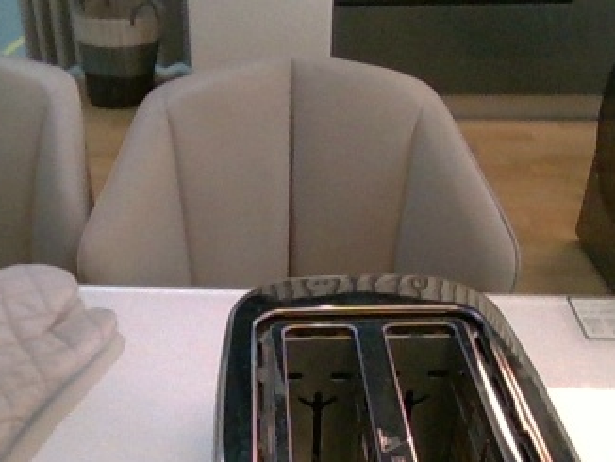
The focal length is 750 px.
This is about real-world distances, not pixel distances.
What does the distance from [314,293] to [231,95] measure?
0.53m

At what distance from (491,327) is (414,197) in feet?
1.72

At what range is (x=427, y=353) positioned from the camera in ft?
1.36

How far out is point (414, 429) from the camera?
43.7 centimetres

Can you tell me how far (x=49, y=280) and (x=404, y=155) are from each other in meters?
0.44

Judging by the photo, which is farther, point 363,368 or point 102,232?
point 102,232

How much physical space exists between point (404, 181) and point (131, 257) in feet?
1.12

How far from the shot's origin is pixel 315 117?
36.41 inches

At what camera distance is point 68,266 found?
88.1cm

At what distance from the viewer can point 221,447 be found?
1.034ft

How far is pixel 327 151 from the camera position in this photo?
36.50 inches

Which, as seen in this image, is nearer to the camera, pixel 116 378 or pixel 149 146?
pixel 116 378

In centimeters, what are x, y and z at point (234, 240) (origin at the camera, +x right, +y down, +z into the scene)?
(-9.0, 1.2, 92.1)

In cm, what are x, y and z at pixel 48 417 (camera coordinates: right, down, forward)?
(-21.7, 15.6, 60.0)

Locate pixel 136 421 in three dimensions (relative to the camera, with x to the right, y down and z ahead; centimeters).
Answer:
(-14.2, 15.8, 60.2)

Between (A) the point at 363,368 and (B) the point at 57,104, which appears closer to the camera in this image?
(A) the point at 363,368

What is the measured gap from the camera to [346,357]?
409 millimetres

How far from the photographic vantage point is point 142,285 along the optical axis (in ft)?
2.81

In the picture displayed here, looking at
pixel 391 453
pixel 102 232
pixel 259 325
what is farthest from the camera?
pixel 102 232

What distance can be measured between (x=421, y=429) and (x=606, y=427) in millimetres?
261

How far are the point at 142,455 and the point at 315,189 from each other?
1.474ft

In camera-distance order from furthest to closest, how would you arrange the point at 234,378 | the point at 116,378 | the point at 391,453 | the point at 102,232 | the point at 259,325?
the point at 102,232 → the point at 116,378 → the point at 259,325 → the point at 234,378 → the point at 391,453

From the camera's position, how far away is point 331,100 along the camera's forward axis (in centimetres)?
92.5
